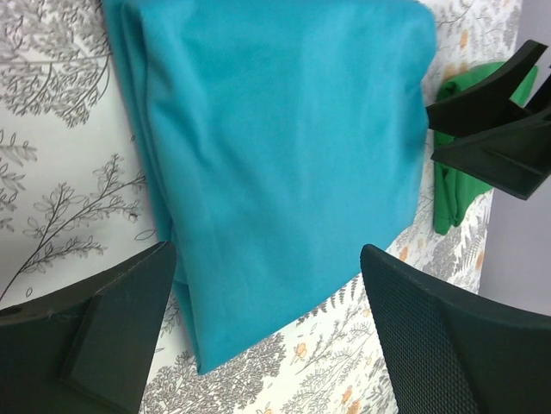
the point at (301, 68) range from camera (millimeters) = 195
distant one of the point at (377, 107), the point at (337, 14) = point at (377, 107)
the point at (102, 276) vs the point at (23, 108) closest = point at (102, 276)
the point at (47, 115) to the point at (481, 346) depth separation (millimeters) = 75
